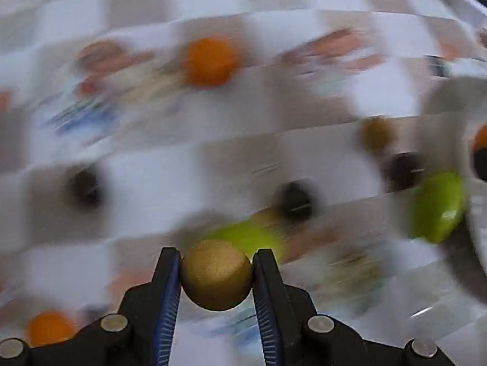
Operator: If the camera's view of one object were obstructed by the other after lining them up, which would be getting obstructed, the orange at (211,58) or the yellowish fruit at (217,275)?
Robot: The orange.
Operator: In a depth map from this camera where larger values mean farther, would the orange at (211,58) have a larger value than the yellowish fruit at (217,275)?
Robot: Yes.
